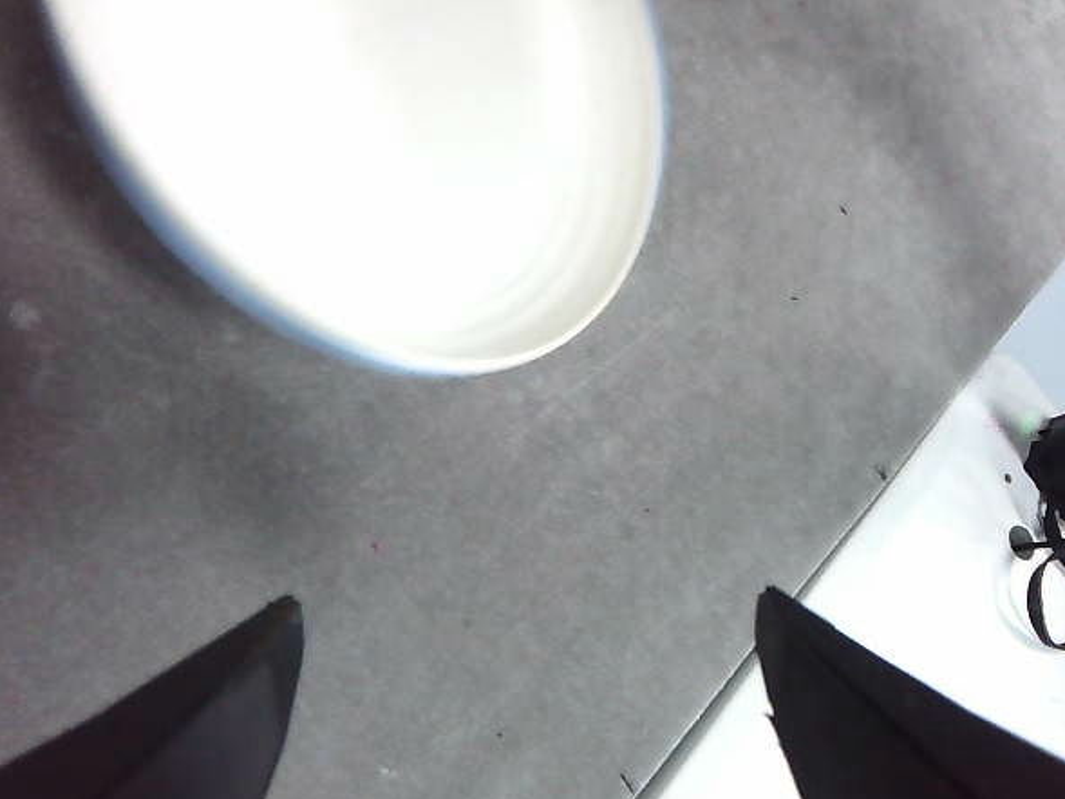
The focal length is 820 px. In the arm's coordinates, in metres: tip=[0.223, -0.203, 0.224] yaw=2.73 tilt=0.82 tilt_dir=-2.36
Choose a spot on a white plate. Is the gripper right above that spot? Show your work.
White plate: pixel (376, 163)
Where the gripper would land: (332, 700)
Error right in the image ≈ -0.011 m, after correcting for the viewing angle (in raw pixels, the point is right of the landing spot)
Error up in the image ≈ 0.185 m
Image right, in the arm's axes = (cos(yaw), sin(yaw)) = (cos(2.73), sin(2.73)) = (-0.916, 0.400)
Image up, in the arm's axes = (-sin(yaw), cos(yaw)) = (-0.400, -0.916)
Move = error right × image right + error up × image up = -0.011 × (-0.916, 0.400) + 0.185 × (-0.400, -0.916) = (-0.064, -0.174) m
Goal = tip + move = (0.223, -0.203) + (-0.064, -0.174) = (0.159, -0.377) m
Length of the move = √((-0.064)² + (-0.174)²) = 0.185 m
Lined up (within 0.02 m)? 0.185 ≥ 0.02, so no
